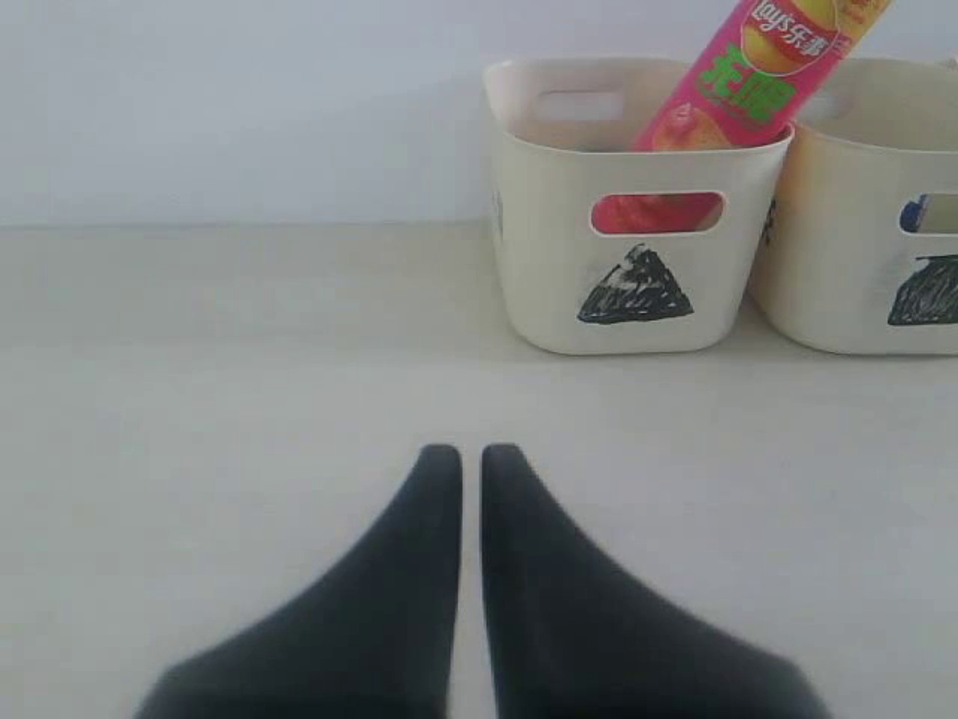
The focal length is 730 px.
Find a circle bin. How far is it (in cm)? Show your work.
Position in the image: (554, 171)
Opposite edges: (495, 209), (769, 200)
Apparent size = sqrt((769 - 495)^2 + (209 - 200)^2) = 274 px
True size: about 16.7 cm
Depth = focal length * true size / apparent size = 730 * 16.7 / 274 = 44.5 cm
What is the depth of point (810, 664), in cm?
30.3
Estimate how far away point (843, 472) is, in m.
0.40
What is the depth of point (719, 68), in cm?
43.2
